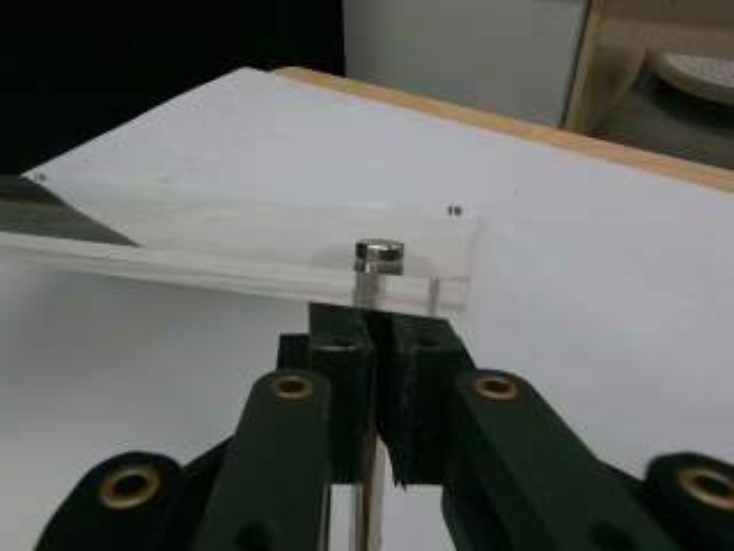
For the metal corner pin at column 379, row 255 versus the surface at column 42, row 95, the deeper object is the surface at column 42, row 95.
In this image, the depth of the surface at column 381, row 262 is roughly 9.1 centimetres.
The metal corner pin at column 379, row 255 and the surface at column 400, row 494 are 12.5 centimetres apart.
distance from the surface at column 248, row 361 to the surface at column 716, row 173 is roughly 32.5 centimetres
